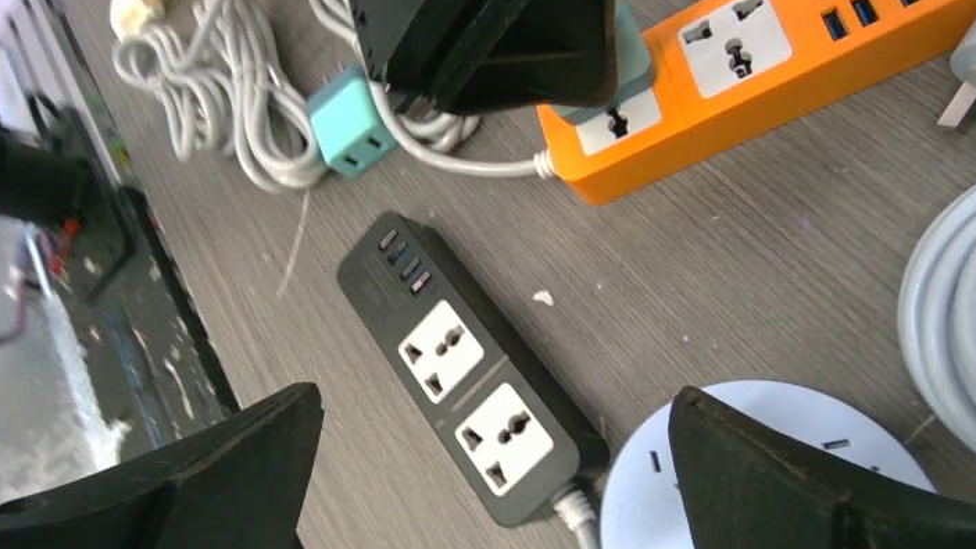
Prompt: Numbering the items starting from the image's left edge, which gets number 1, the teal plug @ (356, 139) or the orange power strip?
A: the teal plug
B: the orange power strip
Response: A

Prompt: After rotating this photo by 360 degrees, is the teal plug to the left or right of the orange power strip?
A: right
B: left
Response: B

